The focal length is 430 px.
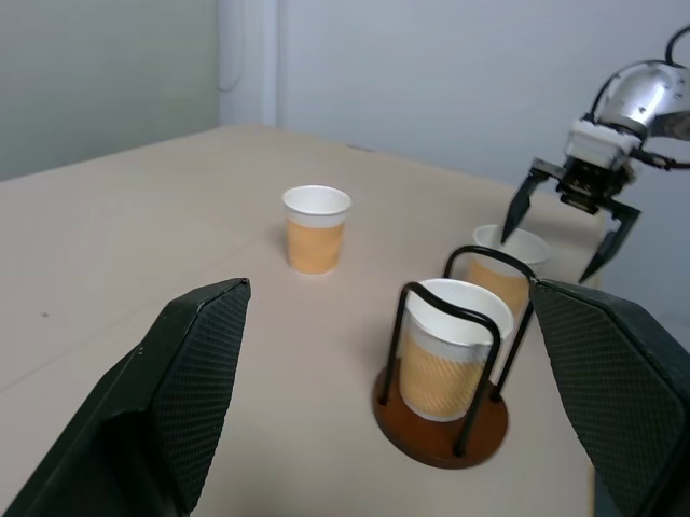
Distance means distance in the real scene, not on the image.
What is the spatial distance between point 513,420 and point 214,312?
31.5 cm

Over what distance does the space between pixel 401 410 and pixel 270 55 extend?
93.1 centimetres

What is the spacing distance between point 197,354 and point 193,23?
1.07 meters

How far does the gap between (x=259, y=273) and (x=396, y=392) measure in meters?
0.22

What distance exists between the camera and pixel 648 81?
1.240 ft

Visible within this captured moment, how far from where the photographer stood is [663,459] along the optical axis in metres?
0.06

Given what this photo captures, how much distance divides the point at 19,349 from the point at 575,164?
51.0 cm

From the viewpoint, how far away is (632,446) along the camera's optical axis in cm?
6.7

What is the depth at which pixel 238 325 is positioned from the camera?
0.316ft

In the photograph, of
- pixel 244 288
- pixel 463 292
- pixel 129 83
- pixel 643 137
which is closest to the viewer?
pixel 244 288

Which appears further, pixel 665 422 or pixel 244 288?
pixel 244 288

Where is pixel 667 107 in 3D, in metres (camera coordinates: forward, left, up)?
(0.374, -0.287, 0.137)

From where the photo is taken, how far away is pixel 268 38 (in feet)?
3.20

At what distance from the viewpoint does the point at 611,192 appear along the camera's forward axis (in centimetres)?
38.3

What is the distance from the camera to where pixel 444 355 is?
0.881 feet

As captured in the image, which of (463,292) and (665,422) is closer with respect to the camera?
(665,422)

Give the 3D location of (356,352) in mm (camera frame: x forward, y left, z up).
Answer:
(378, -10, -81)

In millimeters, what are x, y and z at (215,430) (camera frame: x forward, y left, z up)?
(80, 24, -32)

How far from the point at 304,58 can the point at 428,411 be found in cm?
90.7

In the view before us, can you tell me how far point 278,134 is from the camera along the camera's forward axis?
3.136ft

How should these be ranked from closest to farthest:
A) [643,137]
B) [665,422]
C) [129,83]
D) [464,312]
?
1. [665,422]
2. [464,312]
3. [643,137]
4. [129,83]

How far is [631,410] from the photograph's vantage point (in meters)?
0.07

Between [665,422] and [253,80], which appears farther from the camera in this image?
[253,80]
